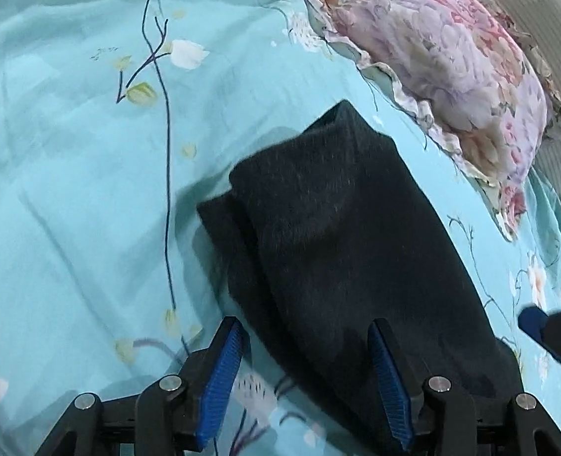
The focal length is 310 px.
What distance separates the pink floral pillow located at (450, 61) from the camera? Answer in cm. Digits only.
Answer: 28.4
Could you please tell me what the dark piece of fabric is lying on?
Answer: The dark fabric is lying on a light blue sheet with a floral pattern.
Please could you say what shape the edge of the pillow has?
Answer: Wavy and ruffled
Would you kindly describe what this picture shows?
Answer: A folded dark piece of fabric lies on a light blue floral sheet, with a ruffled pink floral pillow at the upper right and dark gripper fingers along the bottom edge.
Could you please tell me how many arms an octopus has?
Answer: Eight arms
